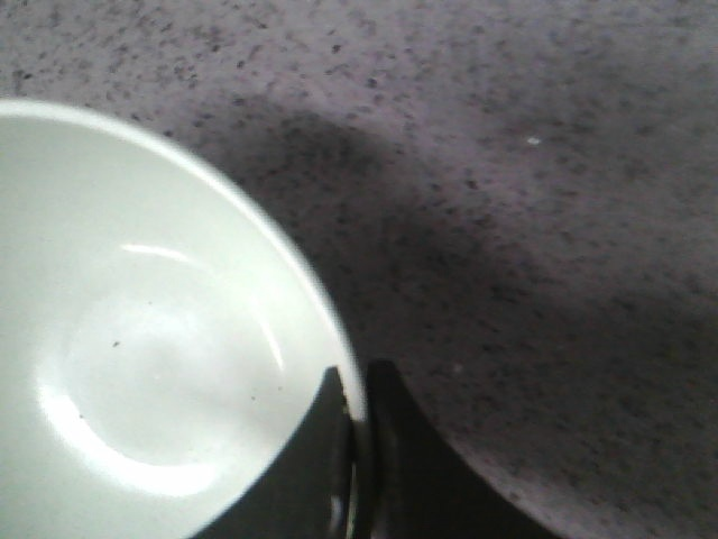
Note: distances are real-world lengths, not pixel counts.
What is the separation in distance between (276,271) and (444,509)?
2.85 inches

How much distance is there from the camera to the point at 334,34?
0.181m

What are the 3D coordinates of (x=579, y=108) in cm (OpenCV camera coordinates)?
(6.7, -4.5, 16.8)

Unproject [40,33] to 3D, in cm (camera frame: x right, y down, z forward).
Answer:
(-11.2, -8.0, 19.9)

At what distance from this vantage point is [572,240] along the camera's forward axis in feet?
0.552

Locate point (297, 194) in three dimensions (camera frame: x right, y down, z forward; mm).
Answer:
(-19, -20, 183)

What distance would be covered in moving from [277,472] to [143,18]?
0.568 feet

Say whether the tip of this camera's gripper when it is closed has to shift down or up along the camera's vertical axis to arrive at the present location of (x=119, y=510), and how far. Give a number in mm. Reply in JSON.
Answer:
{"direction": "down", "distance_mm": 35}

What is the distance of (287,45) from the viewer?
0.602 feet

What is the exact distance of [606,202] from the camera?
16.6 centimetres

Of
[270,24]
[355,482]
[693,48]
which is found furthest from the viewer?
[270,24]

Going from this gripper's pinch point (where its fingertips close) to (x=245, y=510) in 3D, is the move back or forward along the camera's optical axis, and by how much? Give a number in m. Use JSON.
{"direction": "back", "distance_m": 0.050}

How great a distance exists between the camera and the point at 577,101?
16.8 centimetres

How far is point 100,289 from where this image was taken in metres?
0.145

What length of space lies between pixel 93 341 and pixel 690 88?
182 millimetres

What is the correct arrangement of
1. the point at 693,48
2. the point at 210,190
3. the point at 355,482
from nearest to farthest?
the point at 355,482 → the point at 210,190 → the point at 693,48

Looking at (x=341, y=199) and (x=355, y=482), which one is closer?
(x=355, y=482)

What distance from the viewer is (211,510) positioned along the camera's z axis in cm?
14.4

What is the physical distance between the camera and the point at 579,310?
0.552ft

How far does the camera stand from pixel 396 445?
81 mm

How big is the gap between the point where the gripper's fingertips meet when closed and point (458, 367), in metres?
0.065

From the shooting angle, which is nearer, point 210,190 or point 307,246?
point 210,190

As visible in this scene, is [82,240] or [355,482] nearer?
[355,482]

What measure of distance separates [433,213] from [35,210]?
0.110 metres

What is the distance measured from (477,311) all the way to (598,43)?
0.088m

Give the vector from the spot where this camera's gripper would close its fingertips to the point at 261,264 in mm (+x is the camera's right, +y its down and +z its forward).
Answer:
(-25, -30, 12)

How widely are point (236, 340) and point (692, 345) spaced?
131 millimetres
